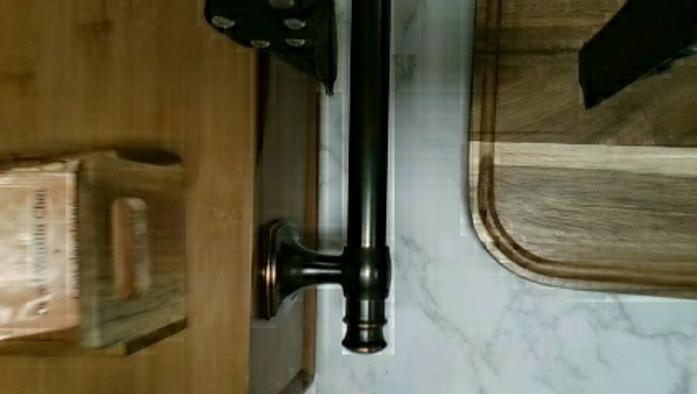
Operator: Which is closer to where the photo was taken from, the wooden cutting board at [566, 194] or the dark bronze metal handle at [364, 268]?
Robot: the dark bronze metal handle
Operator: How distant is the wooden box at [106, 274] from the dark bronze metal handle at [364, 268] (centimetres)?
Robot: 12.7cm
